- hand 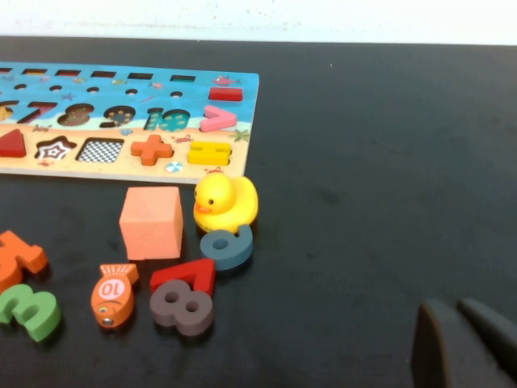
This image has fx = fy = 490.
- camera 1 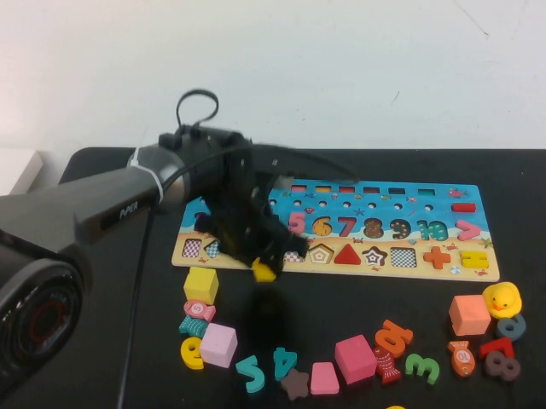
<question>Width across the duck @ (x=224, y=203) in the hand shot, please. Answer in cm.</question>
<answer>3.8 cm</answer>
